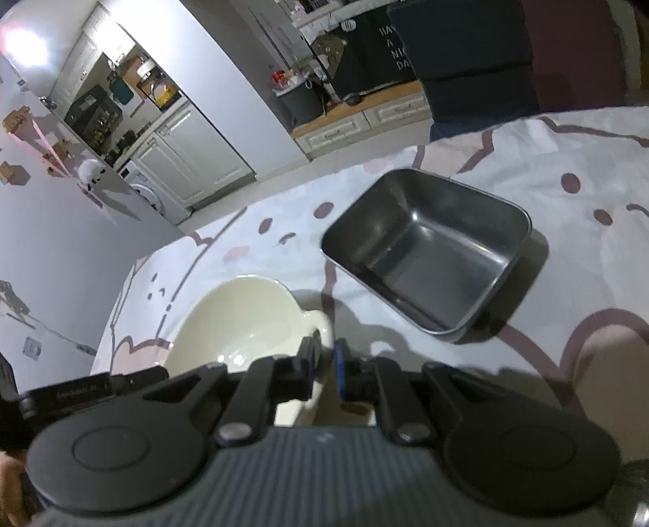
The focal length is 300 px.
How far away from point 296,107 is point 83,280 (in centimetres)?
169.0

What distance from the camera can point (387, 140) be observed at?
1.782 m

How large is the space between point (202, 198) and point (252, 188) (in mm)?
622

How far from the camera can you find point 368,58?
4.874 feet

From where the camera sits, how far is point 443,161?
30.9 cm

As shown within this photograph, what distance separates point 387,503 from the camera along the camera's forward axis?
0.131ft

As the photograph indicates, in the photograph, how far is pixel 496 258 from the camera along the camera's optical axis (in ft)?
0.751

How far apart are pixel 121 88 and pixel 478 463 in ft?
11.276

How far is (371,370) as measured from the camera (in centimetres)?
10.1

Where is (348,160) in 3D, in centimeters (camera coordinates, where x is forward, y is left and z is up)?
(187.2, -14.4, 77.7)

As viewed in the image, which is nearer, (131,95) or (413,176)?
(413,176)

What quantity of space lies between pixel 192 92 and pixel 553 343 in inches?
89.81

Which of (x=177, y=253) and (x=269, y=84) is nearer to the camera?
(x=177, y=253)

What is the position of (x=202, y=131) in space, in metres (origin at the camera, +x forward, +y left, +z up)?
(1.994, 0.955, 1.140)

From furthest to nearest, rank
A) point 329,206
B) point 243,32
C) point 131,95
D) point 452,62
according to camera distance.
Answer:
point 131,95, point 243,32, point 452,62, point 329,206

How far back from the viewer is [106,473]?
0.122ft

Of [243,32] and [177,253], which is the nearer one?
[177,253]

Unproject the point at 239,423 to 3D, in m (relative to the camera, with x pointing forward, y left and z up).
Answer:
(0.062, 0.020, -0.033)

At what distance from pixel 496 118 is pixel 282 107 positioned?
155.5 cm

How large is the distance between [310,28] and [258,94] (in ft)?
1.839

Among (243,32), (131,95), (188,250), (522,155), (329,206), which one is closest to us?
(522,155)

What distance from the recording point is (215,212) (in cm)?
255.0

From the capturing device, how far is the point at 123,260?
873 millimetres
